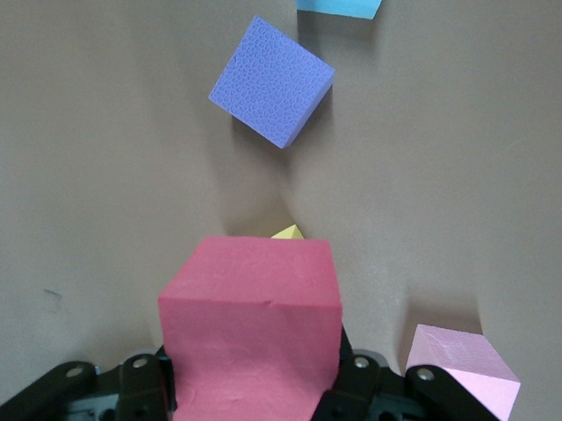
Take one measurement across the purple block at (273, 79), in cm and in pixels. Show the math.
Actual size ≈ 6.0 cm
Edge pixels: (243, 122), (298, 44)
Size in the image = √((298 − 243)² + (122 − 44)²) = 95 px
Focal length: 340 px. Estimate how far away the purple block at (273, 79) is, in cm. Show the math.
Depth = focal length × actual size / size in the image = 340 × 6.0 / 95 = 21.5 cm
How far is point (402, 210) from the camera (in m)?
0.288
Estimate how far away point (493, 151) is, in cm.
26.9
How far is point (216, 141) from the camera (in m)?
0.293
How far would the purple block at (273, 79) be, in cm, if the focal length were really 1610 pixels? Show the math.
Depth = focal length × actual size / size in the image = 1610 × 6.0 / 95 = 101.7 cm
